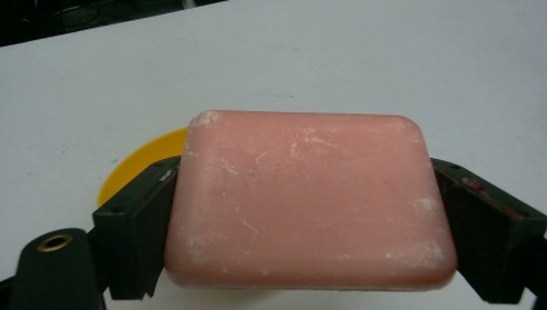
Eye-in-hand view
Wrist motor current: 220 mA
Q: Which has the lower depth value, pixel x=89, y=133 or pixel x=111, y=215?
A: pixel x=111, y=215
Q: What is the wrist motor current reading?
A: 220 mA
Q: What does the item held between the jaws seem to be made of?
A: Soap
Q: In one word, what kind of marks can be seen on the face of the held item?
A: Scratches
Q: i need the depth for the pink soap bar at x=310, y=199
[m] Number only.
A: 0.074
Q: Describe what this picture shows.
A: A gripper with dark jaws holds a pink, rounded rectangular bar above a white surface, with a yellow object partly hidden behind it.
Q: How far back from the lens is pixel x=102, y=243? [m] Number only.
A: 0.063
